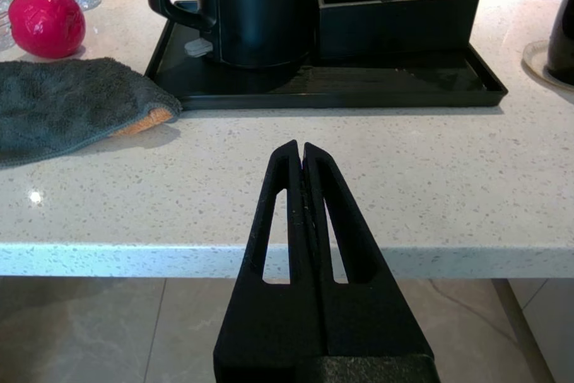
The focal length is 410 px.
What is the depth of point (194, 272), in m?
0.315
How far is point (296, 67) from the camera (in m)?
0.467
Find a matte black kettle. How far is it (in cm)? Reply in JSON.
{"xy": [252, 19], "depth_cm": 42.7}
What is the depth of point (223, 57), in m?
0.463
